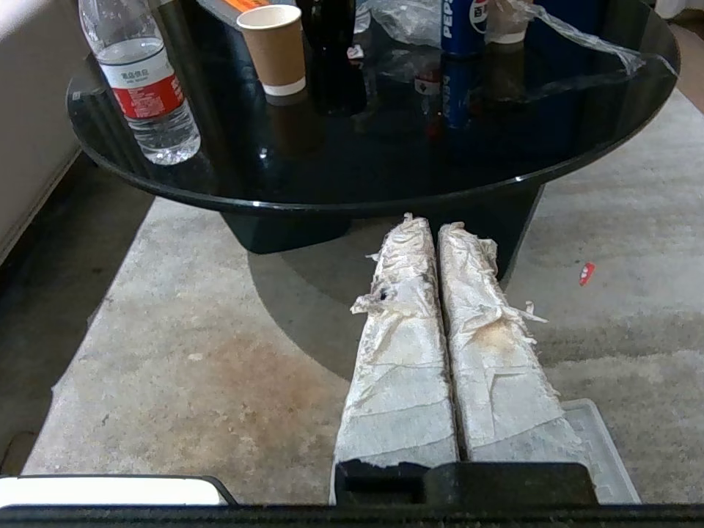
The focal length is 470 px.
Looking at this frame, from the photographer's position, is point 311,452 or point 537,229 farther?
point 537,229

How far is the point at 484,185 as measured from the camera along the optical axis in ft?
1.53

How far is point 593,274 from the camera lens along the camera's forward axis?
917mm

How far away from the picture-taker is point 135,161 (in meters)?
0.57

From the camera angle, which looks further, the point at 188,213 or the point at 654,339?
the point at 188,213

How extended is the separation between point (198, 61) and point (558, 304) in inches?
30.03

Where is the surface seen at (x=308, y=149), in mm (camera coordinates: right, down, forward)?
(-50, -131, 553)

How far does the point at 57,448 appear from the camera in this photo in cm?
81.4

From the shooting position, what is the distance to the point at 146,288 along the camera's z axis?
105.0cm

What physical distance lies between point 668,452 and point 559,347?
0.739ft

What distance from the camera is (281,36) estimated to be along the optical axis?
1.947 feet

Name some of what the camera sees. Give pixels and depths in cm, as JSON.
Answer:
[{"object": "carpet", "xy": [655, 331], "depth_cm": 80.9}]

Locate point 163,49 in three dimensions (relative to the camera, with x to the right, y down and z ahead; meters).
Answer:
(-0.191, -0.218, 0.498)

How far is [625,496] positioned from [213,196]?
66.8 cm

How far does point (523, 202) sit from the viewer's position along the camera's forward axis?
0.73 metres

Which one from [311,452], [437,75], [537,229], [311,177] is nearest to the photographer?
[311,177]

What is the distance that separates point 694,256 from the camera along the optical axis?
917 millimetres

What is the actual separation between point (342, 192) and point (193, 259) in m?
0.70
